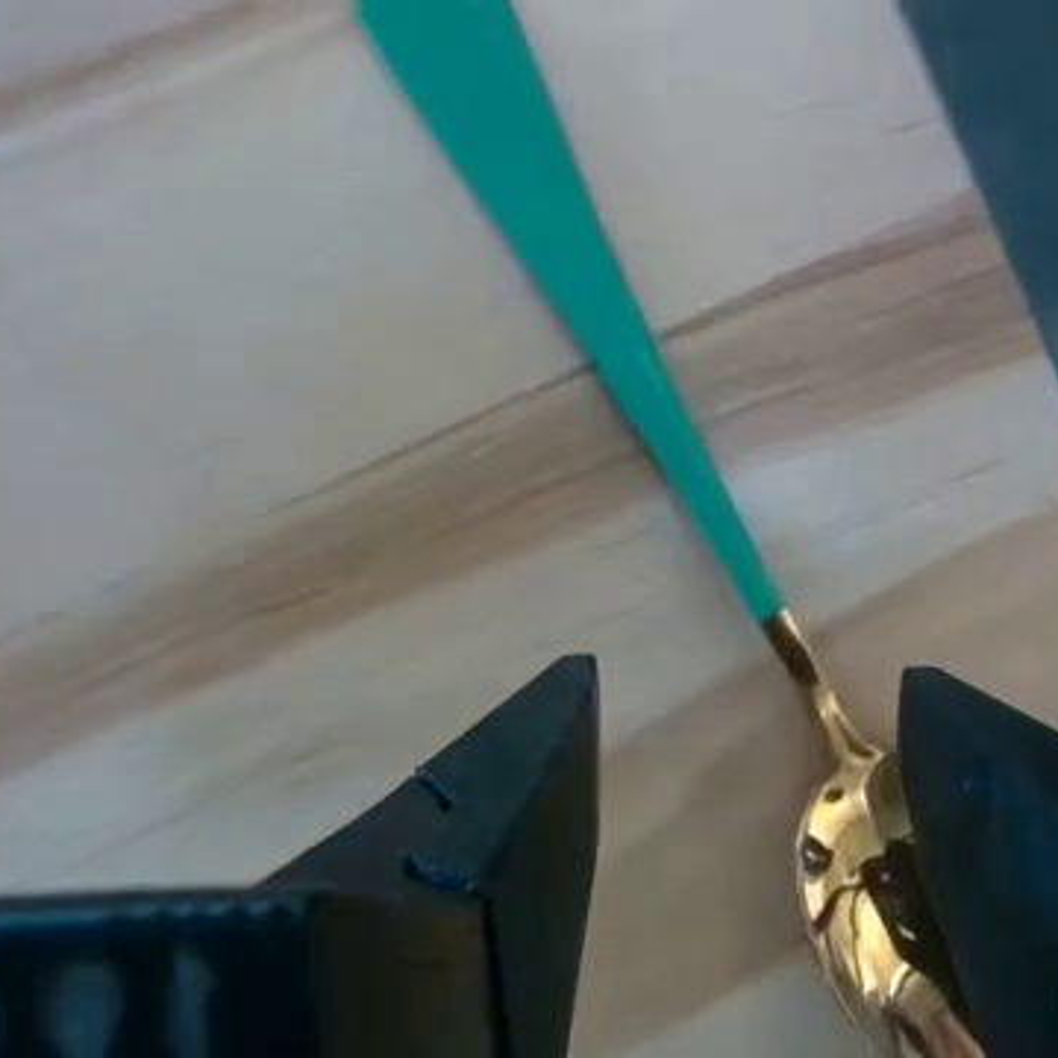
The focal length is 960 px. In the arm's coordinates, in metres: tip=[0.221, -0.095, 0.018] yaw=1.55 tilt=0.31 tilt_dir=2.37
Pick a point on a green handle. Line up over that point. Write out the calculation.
Green handle: at (454, 48)
Where the gripper would land: (721, 663)
Error right in the picture ≈ -0.033 m
Error up in the picture ≈ 0.076 m
Picture right, in the arm's axes = (cos(yaw), sin(yaw)) = (cos(1.55), sin(1.55)) = (0.021, 1.000)
Picture up, in the arm's axes = (-sin(yaw), cos(yaw)) = (-1.000, 0.021)
Move = error right · picture right + error up · picture up = -0.033 · (0.021, 1.000) + 0.076 · (-1.000, 0.021) = (-0.077, -0.031) m
New position = tip + move = (0.221, -0.095) + (-0.077, -0.031) = (0.144, -0.126) m
Length of the move = √((-0.077)² + (-0.031)²) = 0.083 m
Lined up to begin with (within 0.02 m)? 0.083 ≥ 0.02, so no
